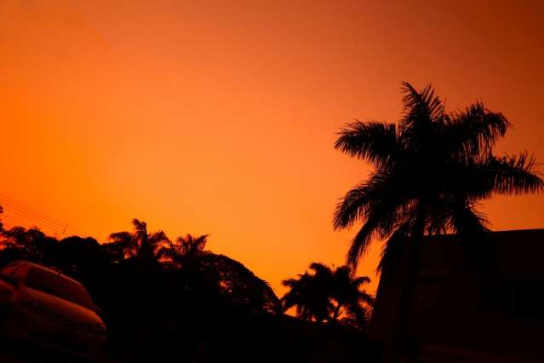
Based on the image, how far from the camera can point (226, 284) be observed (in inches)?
799

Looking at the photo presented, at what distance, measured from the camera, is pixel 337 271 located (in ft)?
139

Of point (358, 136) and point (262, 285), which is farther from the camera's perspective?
point (262, 285)

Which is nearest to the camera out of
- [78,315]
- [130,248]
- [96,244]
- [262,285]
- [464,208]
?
[78,315]

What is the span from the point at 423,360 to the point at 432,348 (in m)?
0.56

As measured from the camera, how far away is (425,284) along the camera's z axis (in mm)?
19391

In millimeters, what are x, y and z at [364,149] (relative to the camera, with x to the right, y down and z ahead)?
(3000, -1032, 15320)

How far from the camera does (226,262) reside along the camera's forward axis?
21.0 m

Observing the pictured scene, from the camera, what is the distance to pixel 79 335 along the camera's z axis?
8.30 meters

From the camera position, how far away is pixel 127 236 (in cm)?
4184

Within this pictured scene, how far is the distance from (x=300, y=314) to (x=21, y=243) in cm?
2332

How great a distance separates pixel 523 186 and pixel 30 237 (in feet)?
105

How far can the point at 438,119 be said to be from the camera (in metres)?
15.0

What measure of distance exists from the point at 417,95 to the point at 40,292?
39.9 ft

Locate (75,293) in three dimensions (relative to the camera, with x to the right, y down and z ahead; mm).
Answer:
(-4076, 2320, 9820)

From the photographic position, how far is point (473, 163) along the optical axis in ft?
47.1

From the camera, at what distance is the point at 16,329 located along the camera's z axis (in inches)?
313

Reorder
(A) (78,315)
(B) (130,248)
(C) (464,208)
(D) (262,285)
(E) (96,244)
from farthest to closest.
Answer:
(B) (130,248)
(E) (96,244)
(D) (262,285)
(C) (464,208)
(A) (78,315)

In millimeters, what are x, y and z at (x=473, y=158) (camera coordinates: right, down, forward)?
(6151, -714, 14445)

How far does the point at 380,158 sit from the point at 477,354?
739 cm

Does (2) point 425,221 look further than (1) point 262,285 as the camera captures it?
No

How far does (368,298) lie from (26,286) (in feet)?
119
